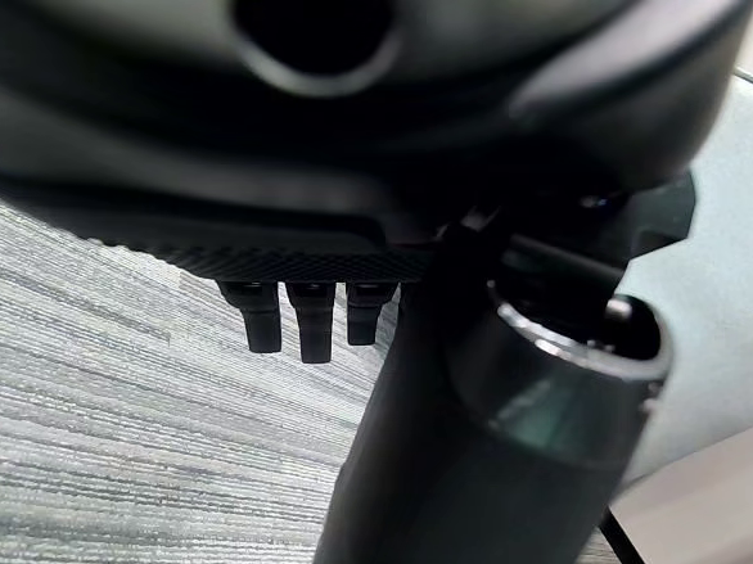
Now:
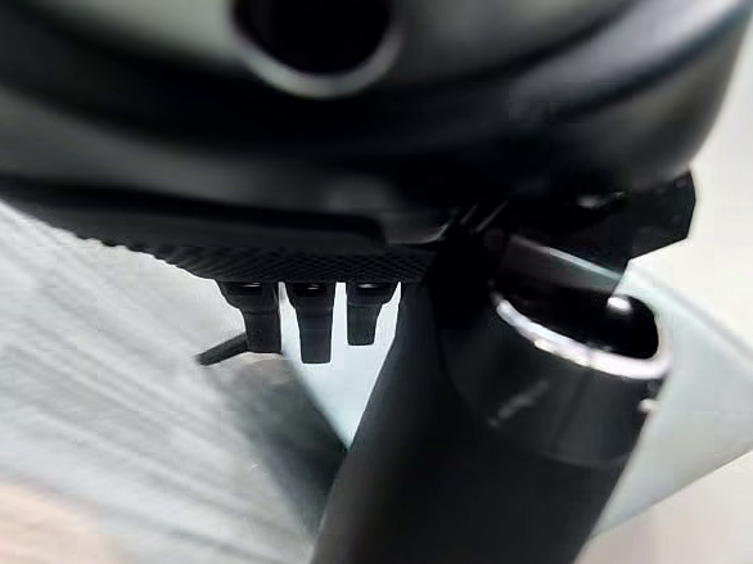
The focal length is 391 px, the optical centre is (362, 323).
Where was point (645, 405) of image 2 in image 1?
on the gripper
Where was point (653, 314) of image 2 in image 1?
on the gripper
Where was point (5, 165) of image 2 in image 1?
on the gripper
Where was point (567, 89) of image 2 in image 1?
on the gripper
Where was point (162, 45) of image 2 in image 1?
on the gripper
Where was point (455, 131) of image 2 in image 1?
on the gripper
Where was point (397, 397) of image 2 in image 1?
on the gripper
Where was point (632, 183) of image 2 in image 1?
on the gripper
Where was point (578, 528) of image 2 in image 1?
on the gripper
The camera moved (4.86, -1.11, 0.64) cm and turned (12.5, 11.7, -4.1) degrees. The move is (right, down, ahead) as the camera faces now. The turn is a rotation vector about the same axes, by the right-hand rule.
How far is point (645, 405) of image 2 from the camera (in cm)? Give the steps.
Same point in image 1: it moves with the camera, so can't triangulate
Estimated depth ≈ 5.2 cm
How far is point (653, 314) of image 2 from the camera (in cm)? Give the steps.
Same point in image 1: it moves with the camera, so can't triangulate
Estimated depth ≈ 5.5 cm
